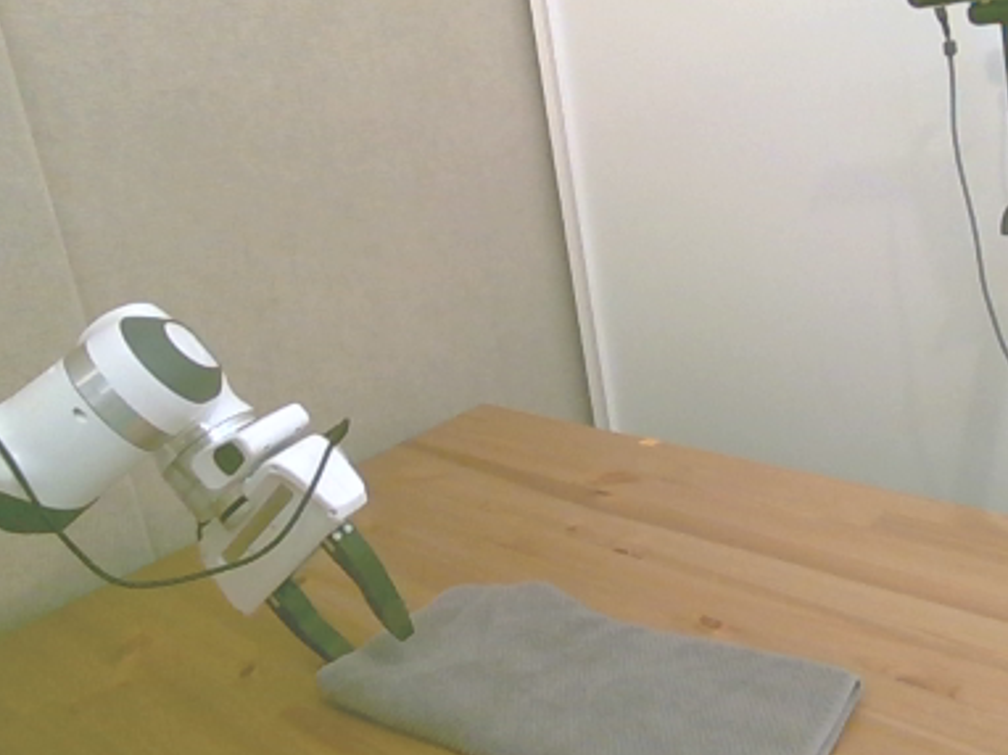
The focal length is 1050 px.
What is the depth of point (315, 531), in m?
0.809
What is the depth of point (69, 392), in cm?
73.6
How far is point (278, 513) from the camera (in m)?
0.823
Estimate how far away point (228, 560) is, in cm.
88.2
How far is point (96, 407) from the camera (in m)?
0.735
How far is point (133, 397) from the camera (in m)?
0.741
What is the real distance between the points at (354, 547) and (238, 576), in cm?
13.1
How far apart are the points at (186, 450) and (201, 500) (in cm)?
4.1
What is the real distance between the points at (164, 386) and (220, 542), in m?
0.190
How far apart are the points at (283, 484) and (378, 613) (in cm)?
12.5
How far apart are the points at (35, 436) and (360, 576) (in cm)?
25.1
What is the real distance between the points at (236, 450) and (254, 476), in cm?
2.6
